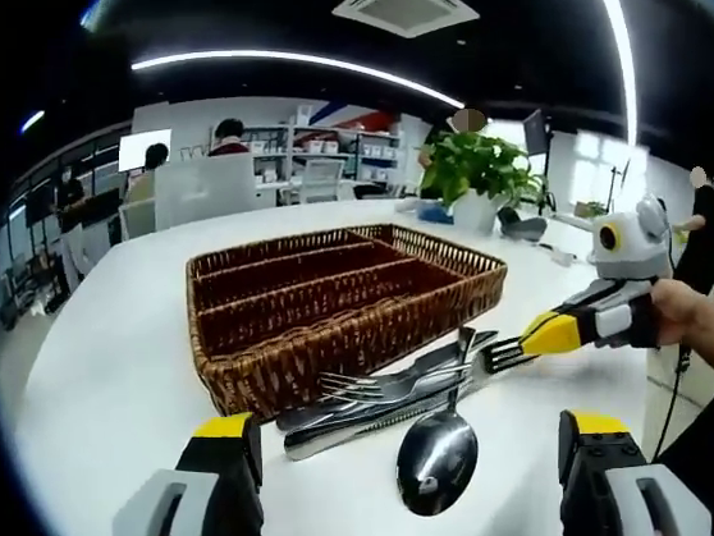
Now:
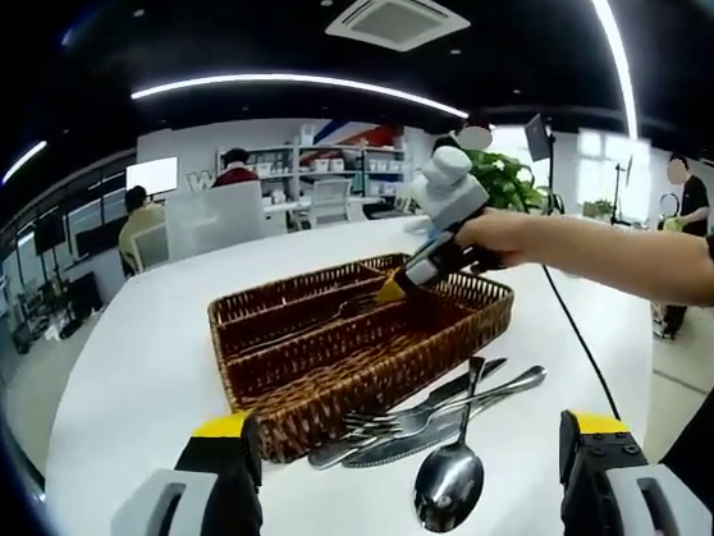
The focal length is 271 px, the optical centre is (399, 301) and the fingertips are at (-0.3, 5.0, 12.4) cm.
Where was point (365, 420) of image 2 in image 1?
[344, 381]
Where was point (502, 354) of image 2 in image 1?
[493, 327]
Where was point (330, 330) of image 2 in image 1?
[312, 286]
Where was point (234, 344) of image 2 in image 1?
[209, 300]
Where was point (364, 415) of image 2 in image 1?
[342, 375]
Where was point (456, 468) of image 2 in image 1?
[446, 440]
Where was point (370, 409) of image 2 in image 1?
[349, 372]
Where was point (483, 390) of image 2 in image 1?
[474, 358]
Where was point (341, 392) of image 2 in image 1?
[317, 344]
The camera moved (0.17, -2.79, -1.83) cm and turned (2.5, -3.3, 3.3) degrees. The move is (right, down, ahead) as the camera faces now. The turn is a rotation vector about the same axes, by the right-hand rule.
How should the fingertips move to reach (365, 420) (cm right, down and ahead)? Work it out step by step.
Match in image 1: (344, 381)
Lens distortion: too large to triangulate
Depth by eye ≈ 20.4 cm
Right of the camera ≈ -2.8 cm
Down from the camera ≈ 9.7 cm
Offset = (right, down, depth) − fingertips = (-2.8, 9.7, 20.4) − (-0.3, 5.0, 12.4) = (-2.5, 4.7, 8.0) cm
Between the fingers? no
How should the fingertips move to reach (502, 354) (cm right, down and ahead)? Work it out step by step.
Match in image 1: (493, 327)
Lens distortion: too large to triangulate
Depth by eye ≈ 29.5 cm
Right of the camera ≈ 11.9 cm
Down from the camera ≈ 6.2 cm
Offset = (right, down, depth) − fingertips = (11.9, 6.2, 29.5) − (-0.3, 5.0, 12.4) = (12.2, 1.2, 17.1) cm
Between the fingers? no
